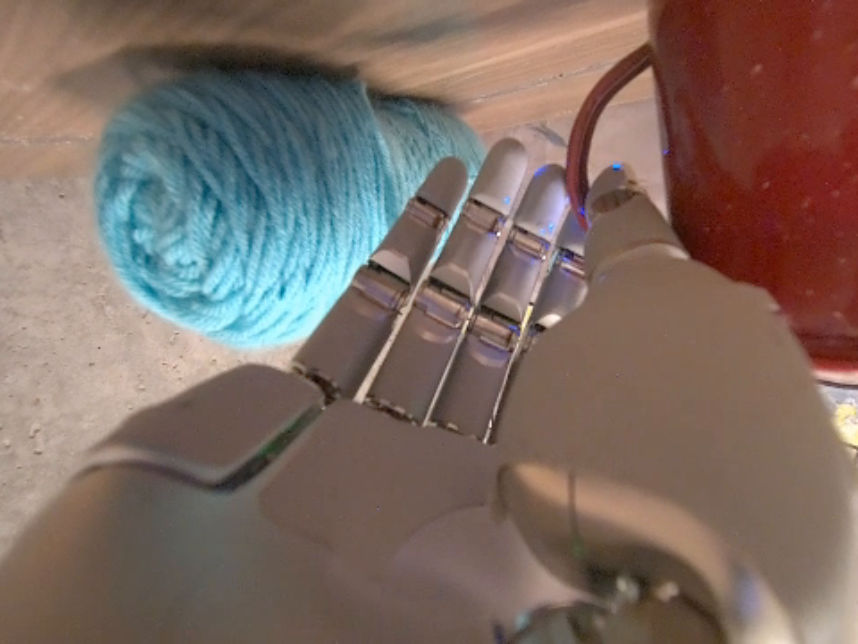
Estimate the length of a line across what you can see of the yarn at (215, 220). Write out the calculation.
Physical size ≈ 12.0 cm
Opposite edges: (134, 297), (361, 82)
Size in pixels = √((361 − 134)² + (297 − 82)²) = 313 px
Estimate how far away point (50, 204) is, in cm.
36.6
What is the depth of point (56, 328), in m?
0.376
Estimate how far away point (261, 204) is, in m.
0.131
